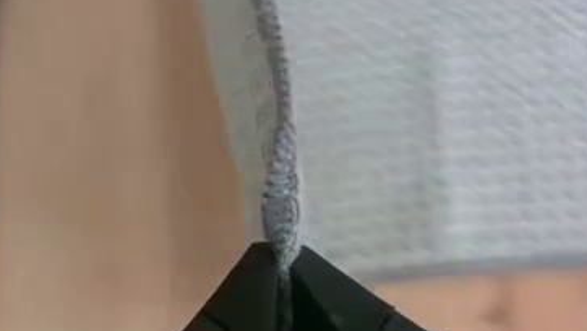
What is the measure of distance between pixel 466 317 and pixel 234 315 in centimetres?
13.6

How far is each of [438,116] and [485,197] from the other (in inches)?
1.29

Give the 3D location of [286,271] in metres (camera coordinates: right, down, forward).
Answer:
(-0.001, 0.019, 0.092)

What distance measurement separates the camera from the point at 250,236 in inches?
7.43

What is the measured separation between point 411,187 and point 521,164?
0.131ft

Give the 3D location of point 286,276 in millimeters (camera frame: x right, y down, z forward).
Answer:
(-1, 19, 91)

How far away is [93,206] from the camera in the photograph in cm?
18.9

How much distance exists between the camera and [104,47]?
20.1 cm

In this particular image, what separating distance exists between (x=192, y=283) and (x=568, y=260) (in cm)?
13.1

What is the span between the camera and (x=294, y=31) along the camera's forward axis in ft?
0.658

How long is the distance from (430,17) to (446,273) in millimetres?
94

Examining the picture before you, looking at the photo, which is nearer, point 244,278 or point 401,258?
point 244,278

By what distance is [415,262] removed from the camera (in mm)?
185

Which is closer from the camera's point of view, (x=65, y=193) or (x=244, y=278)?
(x=244, y=278)

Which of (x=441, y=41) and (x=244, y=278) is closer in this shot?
(x=244, y=278)

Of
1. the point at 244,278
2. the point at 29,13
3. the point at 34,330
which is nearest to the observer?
the point at 244,278

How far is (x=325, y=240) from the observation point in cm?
18.6

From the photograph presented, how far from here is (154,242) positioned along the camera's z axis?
0.188m

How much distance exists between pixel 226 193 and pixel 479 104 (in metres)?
0.097

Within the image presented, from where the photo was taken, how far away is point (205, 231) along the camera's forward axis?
0.620 feet

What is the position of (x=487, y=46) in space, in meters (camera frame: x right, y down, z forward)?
(0.071, -0.044, 0.203)

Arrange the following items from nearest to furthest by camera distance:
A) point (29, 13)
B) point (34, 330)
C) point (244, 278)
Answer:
point (244, 278) < point (34, 330) < point (29, 13)

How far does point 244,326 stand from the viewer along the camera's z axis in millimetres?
68
